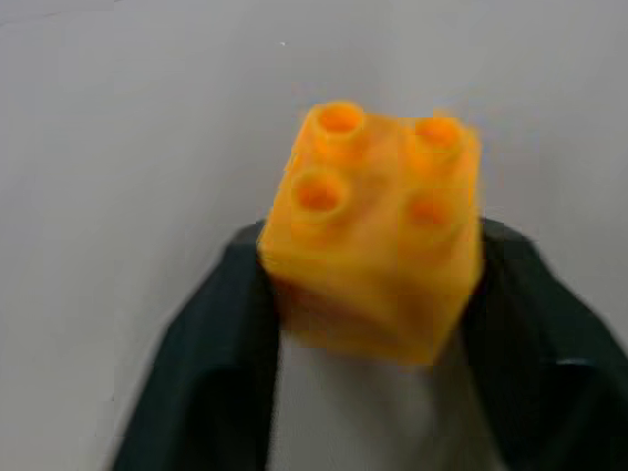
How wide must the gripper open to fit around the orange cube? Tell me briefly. Width-wise, the orange cube comes in at 1.4 inches.
